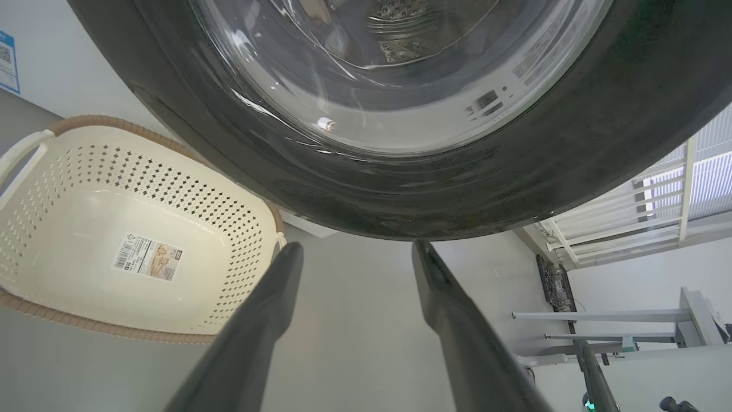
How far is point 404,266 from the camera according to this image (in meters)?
0.819

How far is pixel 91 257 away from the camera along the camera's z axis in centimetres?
33.5

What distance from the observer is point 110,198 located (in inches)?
14.46

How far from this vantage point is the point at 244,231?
436mm

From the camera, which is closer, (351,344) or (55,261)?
(55,261)

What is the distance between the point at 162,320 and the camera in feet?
1.180

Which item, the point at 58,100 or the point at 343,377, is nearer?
the point at 58,100

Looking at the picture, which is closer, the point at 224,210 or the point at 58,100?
the point at 58,100

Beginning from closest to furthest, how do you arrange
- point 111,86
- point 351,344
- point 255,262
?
point 111,86 < point 255,262 < point 351,344

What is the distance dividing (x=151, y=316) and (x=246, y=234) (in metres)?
0.158

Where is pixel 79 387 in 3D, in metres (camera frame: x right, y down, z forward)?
(-0.312, 0.205, 0.280)

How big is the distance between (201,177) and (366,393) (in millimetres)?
514

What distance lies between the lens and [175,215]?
42.0 cm

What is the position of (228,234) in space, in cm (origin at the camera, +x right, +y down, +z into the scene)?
(-22.3, 5.7, 45.1)

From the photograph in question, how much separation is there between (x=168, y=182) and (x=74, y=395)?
0.858 ft

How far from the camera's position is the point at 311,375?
0.490m

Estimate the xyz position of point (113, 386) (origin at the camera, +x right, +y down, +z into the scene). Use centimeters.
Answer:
(-29.1, 21.6, 30.2)

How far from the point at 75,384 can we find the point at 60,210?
203 millimetres

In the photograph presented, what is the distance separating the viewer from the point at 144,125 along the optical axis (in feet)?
1.094

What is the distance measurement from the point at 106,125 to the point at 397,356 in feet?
2.267

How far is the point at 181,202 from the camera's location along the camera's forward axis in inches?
16.36

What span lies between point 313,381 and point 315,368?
0.022 m

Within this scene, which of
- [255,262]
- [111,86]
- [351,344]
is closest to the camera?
[111,86]
